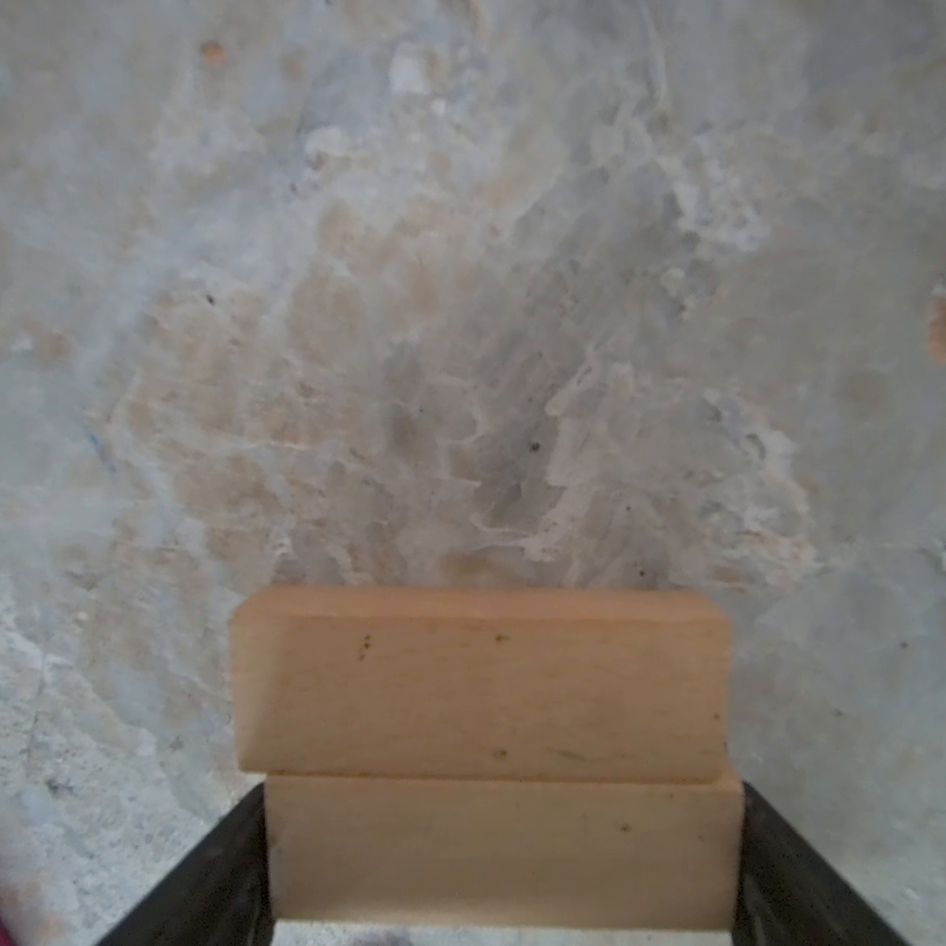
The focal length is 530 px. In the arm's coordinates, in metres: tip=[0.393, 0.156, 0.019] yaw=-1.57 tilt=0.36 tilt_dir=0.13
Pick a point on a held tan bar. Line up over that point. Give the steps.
Held tan bar: pixel (505, 852)
Going straight down, the gripper lands at: (491, 813)
Gap right in the image ≈ 0.003 m
Gap up in the image ≈ 0.003 m
Image right, in the arm's axes = (cos(yaw), sin(yaw)) = (cos(-1.57), sin(-1.57)) = (0.001, -1.000)
Image up, in the arm's axes = (-sin(yaw), cos(yaw)) = (1.000, 0.001)
Move = gap right * image right + gap up * image up = 0.003 * (0.001, -1.000) + 0.003 * (1.000, 0.001) = (0.003, -0.003) m
Goal = tip + move = (0.393, 0.156) + (0.003, -0.003) = (0.396, 0.153) m
Length of the move = sqrt(0.003^2 + (-0.003)^2) = 0.004 m
Lined up before the move (within 0.02 m)? 0.004 < 0.02, so yes
